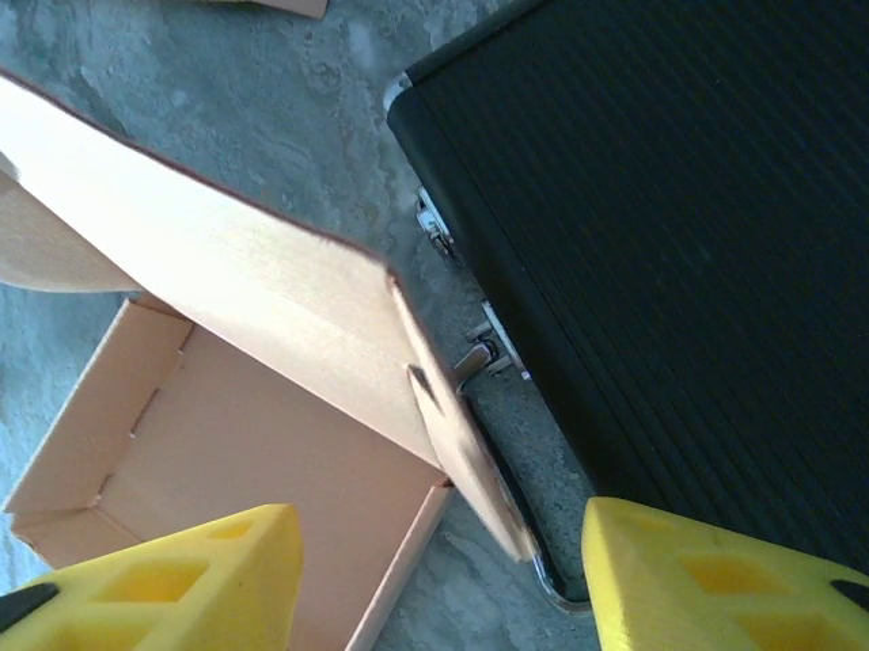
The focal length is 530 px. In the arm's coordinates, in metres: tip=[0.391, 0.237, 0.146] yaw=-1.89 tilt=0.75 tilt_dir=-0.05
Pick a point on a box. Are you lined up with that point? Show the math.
Box: pixel (164, 453)
Where the gripper would land, going straight down: (513, 497)
Gap right in the image ≈ -0.156 m
Gap up in the image ≈ 0.020 m
Image right, in the arm's axes = (cos(yaw), sin(yaw)) = (cos(-1.89), sin(-1.89)) = (-0.314, -0.949)
Image up, in the arm's axes = (-sin(yaw), cos(yaw)) = (0.949, -0.314)
Move = gap right × image right + gap up × image up = -0.156 × (-0.314, -0.949) + 0.020 × (0.949, -0.314) = (0.068, 0.142) m
Target = tip + move = (0.391, 0.237) + (0.068, 0.142) = (0.459, 0.379) m
Length of the move = √(0.068² + 0.142²) = 0.157 m
Lined up (within 0.02 m)? 0.157 ≥ 0.02, so no
